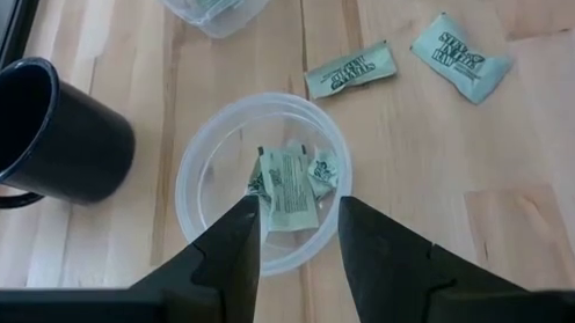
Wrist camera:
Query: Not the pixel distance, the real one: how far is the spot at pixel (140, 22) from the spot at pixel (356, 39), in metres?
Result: Close to 0.232m.
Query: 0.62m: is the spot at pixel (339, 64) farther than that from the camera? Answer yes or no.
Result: No.
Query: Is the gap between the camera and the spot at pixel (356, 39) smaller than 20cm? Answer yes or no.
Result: No.
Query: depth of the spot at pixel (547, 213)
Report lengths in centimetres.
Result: 20.4cm from the camera.
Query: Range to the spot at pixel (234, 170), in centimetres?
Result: Maybe 27.9cm.
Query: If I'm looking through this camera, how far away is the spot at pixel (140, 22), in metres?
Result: About 0.376m from the camera.
